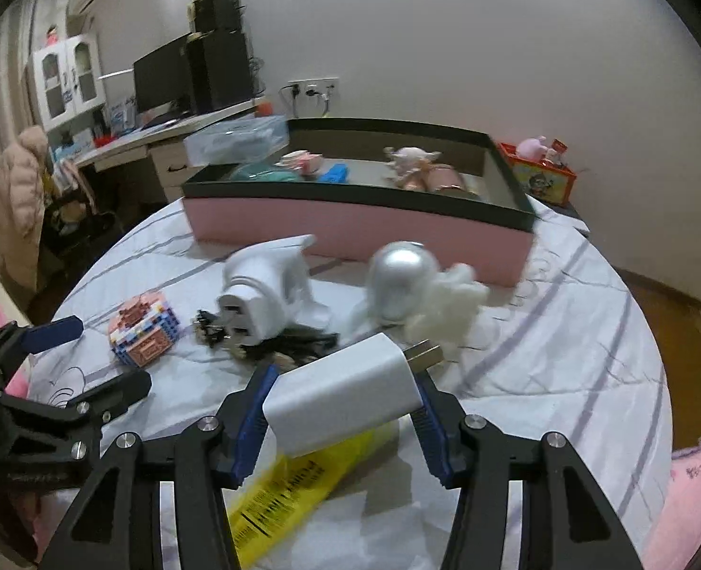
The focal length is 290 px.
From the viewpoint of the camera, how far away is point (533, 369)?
0.138m

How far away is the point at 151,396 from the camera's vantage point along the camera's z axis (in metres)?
0.130

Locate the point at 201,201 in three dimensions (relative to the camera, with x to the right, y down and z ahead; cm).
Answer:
(-12.4, -7.1, 21.6)

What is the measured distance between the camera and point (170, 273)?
21.1 cm

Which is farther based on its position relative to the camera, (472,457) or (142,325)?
(142,325)

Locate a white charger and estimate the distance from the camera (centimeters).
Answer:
[345, 396], 8.8 centimeters

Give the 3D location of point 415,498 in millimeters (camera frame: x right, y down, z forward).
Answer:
(28, 89, 97)

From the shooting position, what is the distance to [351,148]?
14.63 inches

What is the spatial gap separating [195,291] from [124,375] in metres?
0.093

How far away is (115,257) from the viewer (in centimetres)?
23.5

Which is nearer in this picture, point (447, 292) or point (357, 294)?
point (447, 292)

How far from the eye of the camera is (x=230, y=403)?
8.2 centimetres

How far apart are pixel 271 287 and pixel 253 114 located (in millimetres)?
1327

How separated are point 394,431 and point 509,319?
104 millimetres

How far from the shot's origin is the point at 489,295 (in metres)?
0.184

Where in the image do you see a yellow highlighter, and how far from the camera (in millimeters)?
(288, 485), 94 millimeters

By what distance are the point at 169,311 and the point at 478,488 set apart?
0.182 metres

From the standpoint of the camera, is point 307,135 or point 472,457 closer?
point 472,457

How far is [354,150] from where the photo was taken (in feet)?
1.220
